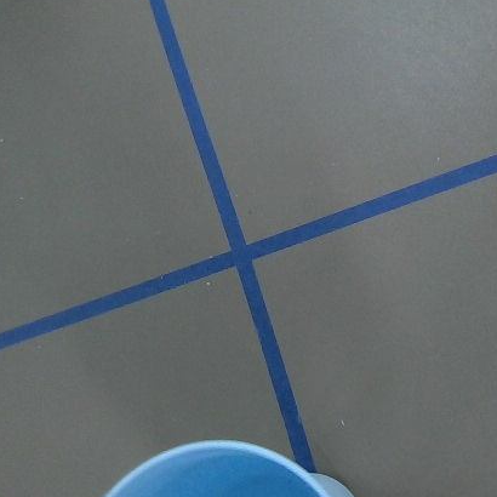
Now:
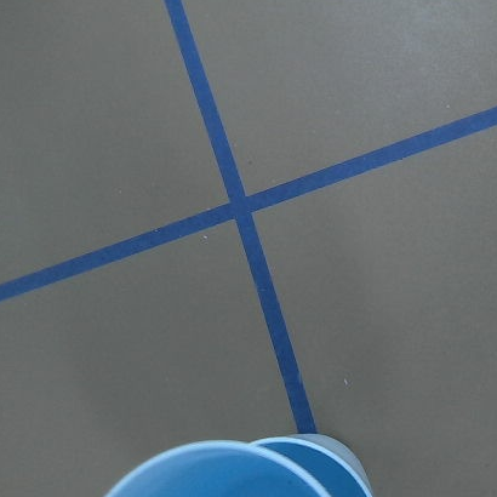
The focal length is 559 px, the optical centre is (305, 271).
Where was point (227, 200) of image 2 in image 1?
[228, 248]
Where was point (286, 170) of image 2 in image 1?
[285, 219]
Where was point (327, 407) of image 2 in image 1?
[325, 447]
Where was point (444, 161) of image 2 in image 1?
[435, 212]
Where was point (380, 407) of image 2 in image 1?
[375, 448]
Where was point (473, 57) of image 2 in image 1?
[462, 111]
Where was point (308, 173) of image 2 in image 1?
[306, 223]
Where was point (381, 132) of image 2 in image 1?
[375, 183]
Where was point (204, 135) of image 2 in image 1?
[206, 185]
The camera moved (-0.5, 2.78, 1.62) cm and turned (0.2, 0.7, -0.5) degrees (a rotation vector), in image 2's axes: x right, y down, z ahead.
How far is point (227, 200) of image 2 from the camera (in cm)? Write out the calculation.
Match in image 1: (228, 248)
Lens distortion: small
Without the rotation = (228, 248) rotated by (-0.2, -0.7, 0.5) degrees = (221, 249)
Parallax in y = 249 - 200 = 49 px
Pixels from centre = 249 - 271 = -22 px
Depth = (focal length × move down - pixels from centre × move ahead) / parallax = (559 × 2.78 - (-22) × 1.62) / 49 = (1554.02 - (-35.64)) / 49 = 1589.66 / 49 = 32.4 cm
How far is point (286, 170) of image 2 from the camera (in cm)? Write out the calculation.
Match in image 1: (285, 219)
Lens distortion: small
Without the rotation = (285, 219) rotated by (-0.2, -0.7, 0.5) degrees = (279, 221)
Parallax in y = 221 - 170 = 51 px
Pixels from centre = 221 - 271 = -50 px
Depth = (focal length × move down - pixels from centre × move ahead) / parallax = (559 × 2.78 - (-50) × 1.62) / 51 = (1554.02 - (-81)) / 51 = 1635.02 / 51 = 32.1 cm
